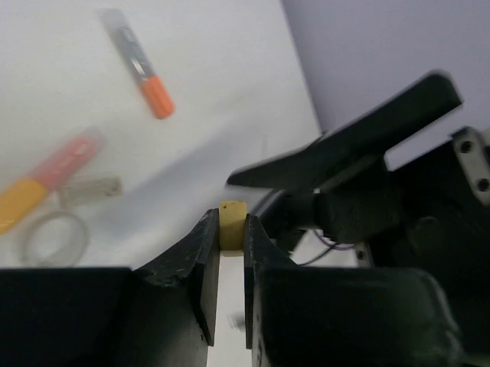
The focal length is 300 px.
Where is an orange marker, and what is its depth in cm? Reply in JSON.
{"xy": [154, 91], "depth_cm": 32.7}
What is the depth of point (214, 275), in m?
0.108
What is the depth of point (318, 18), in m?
0.622
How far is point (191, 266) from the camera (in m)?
0.081
